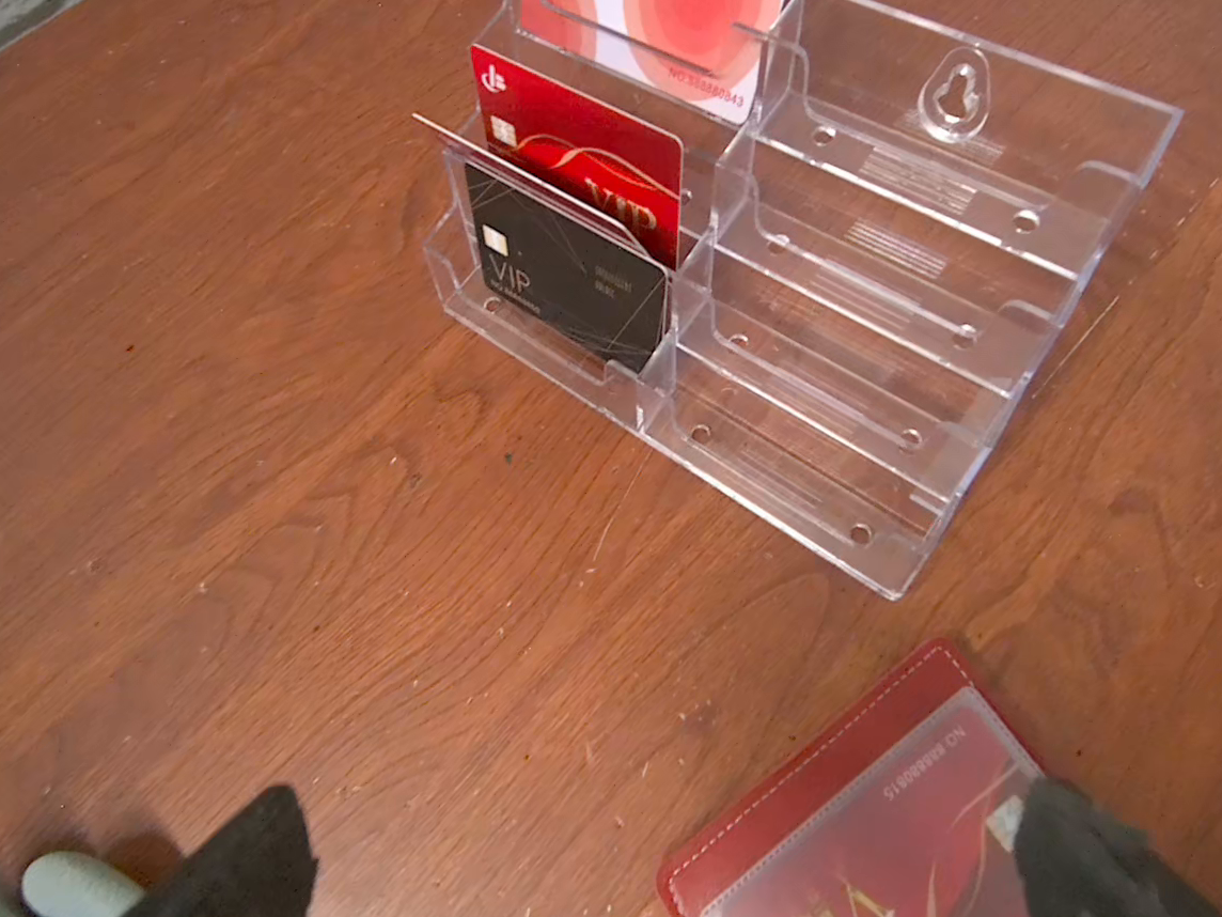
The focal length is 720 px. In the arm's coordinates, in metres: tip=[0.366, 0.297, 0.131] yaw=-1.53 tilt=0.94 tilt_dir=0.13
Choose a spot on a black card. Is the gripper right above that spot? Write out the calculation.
Black card: pixel (593, 286)
Spot straight below the gripper: (704, 810)
Offset right in the image ≈ -0.032 m
Offset up in the image ≈ 0.150 m
Image right, in the arm's axes = (cos(yaw), sin(yaw)) = (cos(-1.53), sin(-1.53)) = (0.041, -0.999)
Image up, in the arm's axes = (-sin(yaw), cos(yaw)) = (0.999, 0.041)
Move = offset right × image right + offset up × image up = -0.032 × (0.041, -0.999) + 0.150 × (0.999, 0.041) = (0.149, 0.038) m
Goal = tip + move = (0.366, 0.297) + (0.149, 0.038) = (0.515, 0.335) m
Distance to move = √(0.149² + 0.038²) = 0.154 m
Lined up (within 0.02 m)? 0.154 ≥ 0.02, so no
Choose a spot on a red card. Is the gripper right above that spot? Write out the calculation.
Red card: pixel (600, 153)
Spot straight below the gripper: (704, 810)
Offset right in the image ≈ -0.025 m
Offset up in the image ≈ 0.179 m
Image right, in the arm's axes = (cos(yaw), sin(yaw)) = (cos(-1.53), sin(-1.53)) = (0.041, -0.999)
Image up, in the arm's axes = (-sin(yaw), cos(yaw)) = (0.999, 0.041)
Move = offset right × image right + offset up × image up = -0.025 × (0.041, -0.999) + 0.179 × (0.999, 0.041) = (0.178, 0.032) m
Goal = tip + move = (0.366, 0.297) + (0.178, 0.032) = (0.544, 0.329) m
Distance to move = √(0.178² + 0.032²) = 0.181 m
Lined up (within 0.02 m)? 0.181 ≥ 0.02, so no
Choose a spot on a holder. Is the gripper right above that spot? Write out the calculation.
Holder: pixel (878, 362)
Spot straight below the gripper: (704, 810)
Offset right in the image ≈ 0.066 m
Offset up in the image ≈ 0.133 m
Image right, in the arm's axes = (cos(yaw), sin(yaw)) = (cos(-1.53), sin(-1.53)) = (0.041, -0.999)
Image up, in the arm's axes = (-sin(yaw), cos(yaw)) = (0.999, 0.041)
Move = offset right × image right + offset up × image up = 0.066 × (0.041, -0.999) + 0.133 × (0.999, 0.041) = (0.136, -0.060) m
Goal = tip + move = (0.366, 0.297) + (0.136, -0.060) = (0.502, 0.237) m
Distance to move = √(0.136² + (-0.060)²) = 0.149 m
Lined up (within 0.02 m)? 0.149 ≥ 0.02, so no
